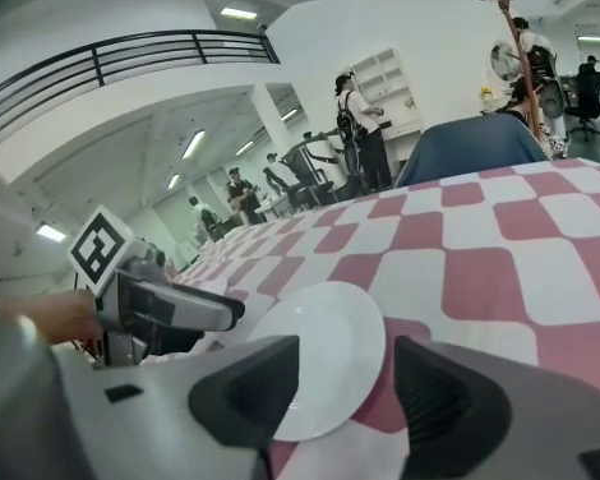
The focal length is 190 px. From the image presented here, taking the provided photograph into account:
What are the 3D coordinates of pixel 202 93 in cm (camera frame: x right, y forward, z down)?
(-143.3, 225.9, -195.8)

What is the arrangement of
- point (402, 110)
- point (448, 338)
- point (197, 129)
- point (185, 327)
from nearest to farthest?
point (448, 338) < point (185, 327) < point (402, 110) < point (197, 129)

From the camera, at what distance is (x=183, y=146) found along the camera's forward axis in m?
4.075

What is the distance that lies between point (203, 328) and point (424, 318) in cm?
19.5

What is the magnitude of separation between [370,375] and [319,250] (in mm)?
218

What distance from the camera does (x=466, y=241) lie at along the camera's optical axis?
152mm

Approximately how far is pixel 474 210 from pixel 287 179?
7.730 ft

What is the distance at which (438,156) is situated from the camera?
400mm

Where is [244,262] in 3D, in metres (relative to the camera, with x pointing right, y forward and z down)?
(-0.133, 0.465, 0.052)

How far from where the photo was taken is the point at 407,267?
0.581ft

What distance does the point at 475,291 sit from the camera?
109 mm

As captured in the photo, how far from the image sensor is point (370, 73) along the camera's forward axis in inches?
91.70

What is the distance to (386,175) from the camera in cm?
239.0

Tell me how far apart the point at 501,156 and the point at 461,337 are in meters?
0.482

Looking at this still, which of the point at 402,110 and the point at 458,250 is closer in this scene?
the point at 458,250

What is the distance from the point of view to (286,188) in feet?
7.674

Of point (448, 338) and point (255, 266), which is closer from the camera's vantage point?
point (448, 338)

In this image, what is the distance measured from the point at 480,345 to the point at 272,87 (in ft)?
14.083

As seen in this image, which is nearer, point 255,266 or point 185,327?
point 185,327

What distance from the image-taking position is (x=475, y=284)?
0.114m

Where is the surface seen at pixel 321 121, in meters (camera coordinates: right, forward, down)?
(0.319, 3.378, -2.271)

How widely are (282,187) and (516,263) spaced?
7.754ft

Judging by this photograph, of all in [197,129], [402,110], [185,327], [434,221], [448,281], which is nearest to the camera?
[448,281]
